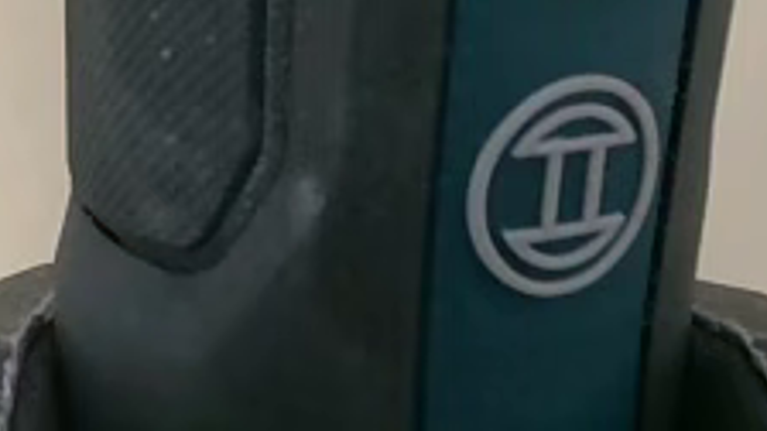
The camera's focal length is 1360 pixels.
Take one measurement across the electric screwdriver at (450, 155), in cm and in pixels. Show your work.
Physical span ~ 3.3 cm
Opposite edges: (69, 150), (706, 159)
Span in the image = sqrt((706 - 69)**2 + (159 - 150)**2) = 637 px
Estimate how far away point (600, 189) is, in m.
0.066
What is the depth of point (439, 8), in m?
0.060
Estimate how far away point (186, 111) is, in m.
0.066
